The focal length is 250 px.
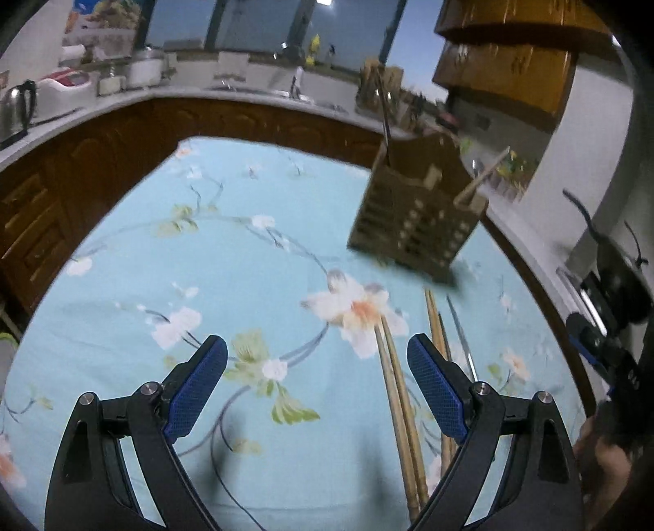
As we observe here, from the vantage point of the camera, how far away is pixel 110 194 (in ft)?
2.839

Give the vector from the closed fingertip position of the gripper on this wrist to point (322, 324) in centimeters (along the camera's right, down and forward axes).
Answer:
(0.7, 1.7, 9.6)

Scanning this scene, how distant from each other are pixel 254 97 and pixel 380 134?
66.9 centimetres

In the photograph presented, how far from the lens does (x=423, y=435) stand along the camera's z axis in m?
0.163

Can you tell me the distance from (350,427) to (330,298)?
0.128 meters

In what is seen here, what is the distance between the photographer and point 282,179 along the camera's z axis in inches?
16.89

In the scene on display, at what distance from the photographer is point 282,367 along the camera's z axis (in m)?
0.185

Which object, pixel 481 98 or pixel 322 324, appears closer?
pixel 322 324

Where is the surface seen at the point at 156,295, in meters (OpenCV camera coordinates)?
(-0.143, 0.024, 0.195)

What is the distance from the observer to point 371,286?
283 mm

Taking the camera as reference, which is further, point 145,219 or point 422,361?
point 145,219

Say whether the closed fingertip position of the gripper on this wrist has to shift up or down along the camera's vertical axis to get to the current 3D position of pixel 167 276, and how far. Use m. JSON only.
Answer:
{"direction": "up", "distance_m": 0.027}

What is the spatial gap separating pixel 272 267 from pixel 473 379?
0.830ft

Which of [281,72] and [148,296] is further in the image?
[281,72]

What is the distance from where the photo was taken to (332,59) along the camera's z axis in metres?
1.290

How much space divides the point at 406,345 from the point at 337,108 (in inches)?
60.13

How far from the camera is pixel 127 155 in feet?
2.970

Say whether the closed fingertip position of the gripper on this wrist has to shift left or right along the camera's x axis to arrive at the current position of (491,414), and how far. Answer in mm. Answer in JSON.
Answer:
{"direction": "right", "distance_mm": 54}

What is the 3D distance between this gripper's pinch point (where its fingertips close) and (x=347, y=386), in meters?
0.086

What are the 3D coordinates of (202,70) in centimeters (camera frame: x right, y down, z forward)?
(-79.0, -139.3, 123.3)

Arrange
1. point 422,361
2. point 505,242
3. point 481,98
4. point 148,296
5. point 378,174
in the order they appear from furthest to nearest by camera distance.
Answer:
point 481,98
point 505,242
point 378,174
point 148,296
point 422,361

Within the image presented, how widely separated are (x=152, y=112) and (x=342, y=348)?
1.490 meters

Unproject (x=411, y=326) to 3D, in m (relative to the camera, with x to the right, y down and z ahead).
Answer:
(0.104, 0.063, 0.252)

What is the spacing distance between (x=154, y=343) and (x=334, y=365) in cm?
14.8

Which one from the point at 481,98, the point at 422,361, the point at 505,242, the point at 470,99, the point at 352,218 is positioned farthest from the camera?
the point at 470,99

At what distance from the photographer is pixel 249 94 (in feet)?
3.359

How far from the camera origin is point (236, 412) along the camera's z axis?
14.8cm
